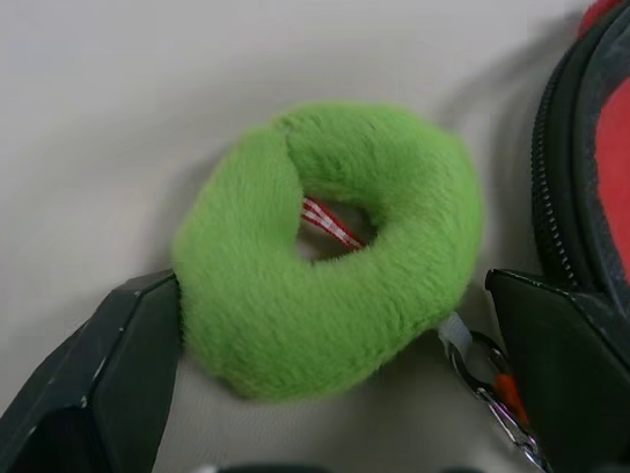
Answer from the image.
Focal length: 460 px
the point at (x=620, y=85) camera depth (centimeters)	12.0
the point at (x=240, y=397) distance from viewpoint (centimeters)	9.4
the point at (x=226, y=330) depth from viewpoint (centimeters)	8.3
